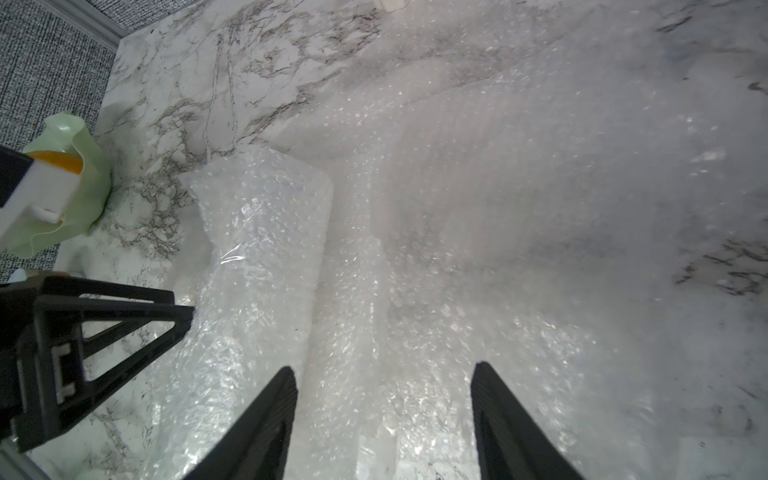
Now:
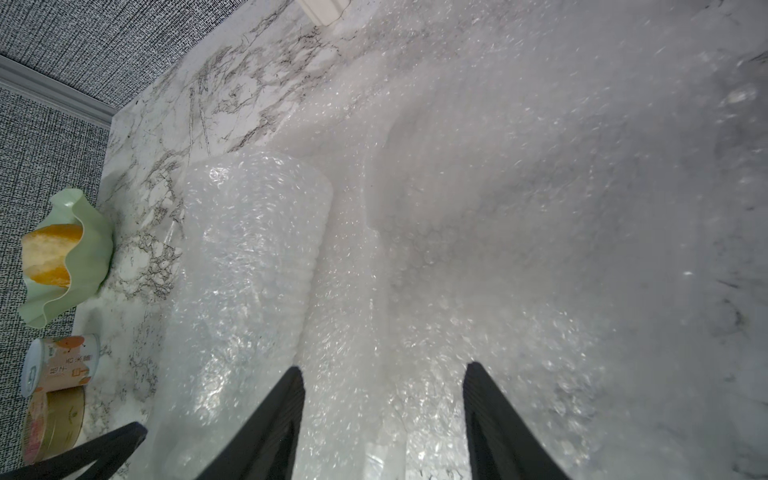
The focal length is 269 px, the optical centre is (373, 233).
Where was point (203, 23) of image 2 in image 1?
out of view
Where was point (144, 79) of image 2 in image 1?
[163, 6]
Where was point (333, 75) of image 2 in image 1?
[387, 70]
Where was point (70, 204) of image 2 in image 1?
[66, 130]
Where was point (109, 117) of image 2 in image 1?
[117, 38]
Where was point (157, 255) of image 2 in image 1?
[162, 208]
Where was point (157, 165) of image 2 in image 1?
[171, 111]
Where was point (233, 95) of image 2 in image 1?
[269, 58]
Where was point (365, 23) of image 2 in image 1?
[431, 24]
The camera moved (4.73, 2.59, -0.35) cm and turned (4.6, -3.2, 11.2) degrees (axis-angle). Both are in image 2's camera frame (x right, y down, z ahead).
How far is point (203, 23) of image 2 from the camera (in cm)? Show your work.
Same point in image 1: out of view, so can't triangulate
Depth by eye: about 46.4 cm
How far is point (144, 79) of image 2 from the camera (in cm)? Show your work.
Same point in image 1: (163, 6)
Lens distortion: small, but non-square pixels can throw off triangulation
Depth by eye: about 57.0 cm
